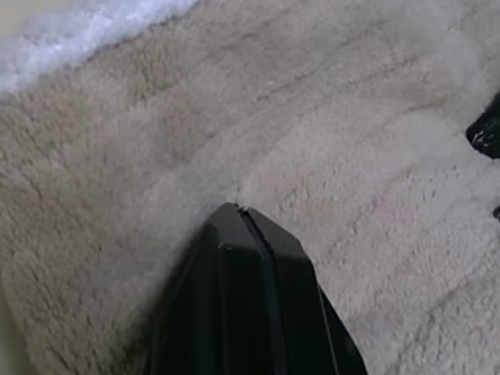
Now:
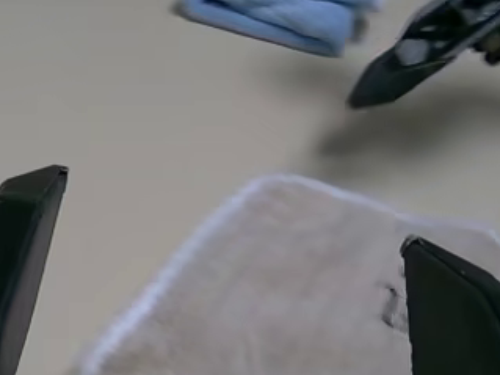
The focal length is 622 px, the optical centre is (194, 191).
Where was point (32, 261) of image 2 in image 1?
on the gripper
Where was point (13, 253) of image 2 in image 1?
on the gripper
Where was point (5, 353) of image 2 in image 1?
on the gripper
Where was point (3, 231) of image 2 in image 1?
on the gripper
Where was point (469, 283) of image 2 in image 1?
on the gripper
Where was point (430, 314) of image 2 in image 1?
on the gripper
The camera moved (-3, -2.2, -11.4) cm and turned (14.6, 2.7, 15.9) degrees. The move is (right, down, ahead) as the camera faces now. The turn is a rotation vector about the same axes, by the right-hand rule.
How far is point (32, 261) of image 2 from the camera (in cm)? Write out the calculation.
Same point in image 1: it moves with the camera, so can't triangulate
Depth by eye ≈ 9.2 cm
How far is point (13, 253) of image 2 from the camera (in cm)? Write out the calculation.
Same point in image 1: it moves with the camera, so can't triangulate
Depth by eye ≈ 8.5 cm
